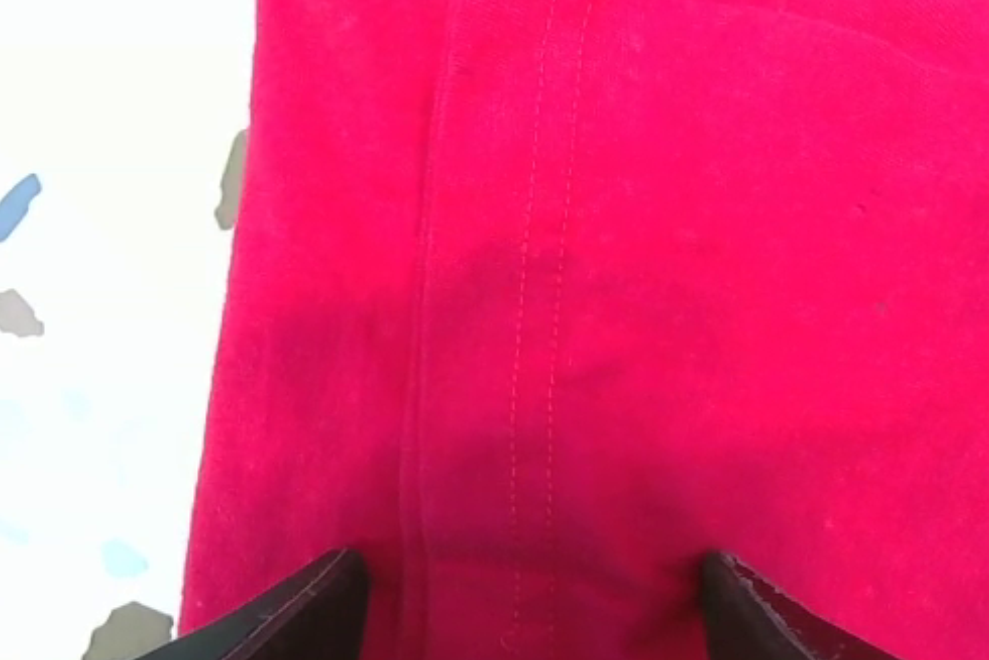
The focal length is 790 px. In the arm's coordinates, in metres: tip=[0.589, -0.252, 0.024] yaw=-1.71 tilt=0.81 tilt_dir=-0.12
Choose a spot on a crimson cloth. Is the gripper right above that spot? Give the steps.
Crimson cloth: pixel (792, 259)
Spot straight below the gripper: (532, 563)
Offset right in the image ≈ 0.050 m
Offset up in the image ≈ 0.060 m
Image right, in the arm's axes = (cos(yaw), sin(yaw)) = (cos(-1.71), sin(-1.71)) = (-0.139, -0.990)
Image up, in the arm's axes = (-sin(yaw), cos(yaw)) = (0.990, -0.139)
Move = offset right × image right + offset up × image up = 0.050 × (-0.139, -0.990) + 0.060 × (0.990, -0.139) = (0.052, -0.058) m
New position = tip + move = (0.589, -0.252) + (0.052, -0.058) = (0.641, -0.310) m
Length of the move = √(0.052² + (-0.058)²) = 0.078 m
Lined up (within 0.02 m)? 0.078 ≥ 0.02, so no
